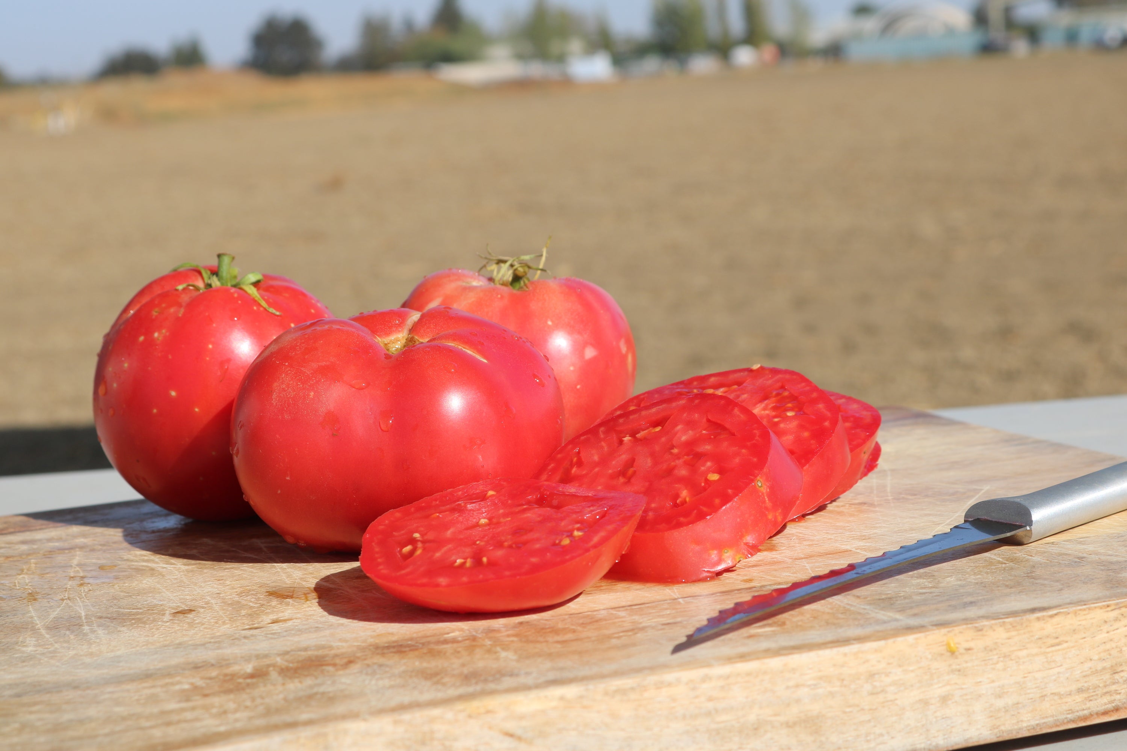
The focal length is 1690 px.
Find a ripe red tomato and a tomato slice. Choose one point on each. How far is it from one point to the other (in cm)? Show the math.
Ripe red tomato: at (385, 418), depth ≈ 47.0 cm
Tomato slice: at (499, 545), depth ≈ 44.3 cm
Gap across the image ≈ 4.6 cm
Depth gap = 47.0 − 44.3 = 2.7 cm
Distance = √(gap across the image² + depth gap²) = √(4.6² + 2.7²) = 5.3 cm
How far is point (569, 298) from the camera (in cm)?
54.9
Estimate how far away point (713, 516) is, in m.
0.455
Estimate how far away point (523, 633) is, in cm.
43.4
